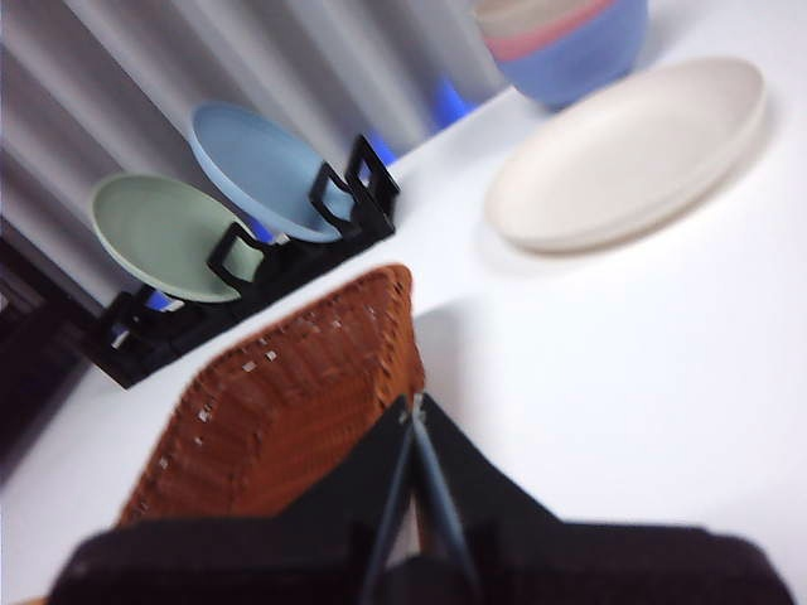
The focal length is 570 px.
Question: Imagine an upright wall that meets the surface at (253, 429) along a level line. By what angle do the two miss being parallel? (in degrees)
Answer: 23

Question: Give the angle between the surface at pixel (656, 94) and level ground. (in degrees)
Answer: 41

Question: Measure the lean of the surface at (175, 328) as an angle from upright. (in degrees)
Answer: 85

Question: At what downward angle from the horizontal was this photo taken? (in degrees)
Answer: 27

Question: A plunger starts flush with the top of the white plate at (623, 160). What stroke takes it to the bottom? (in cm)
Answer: 2.6

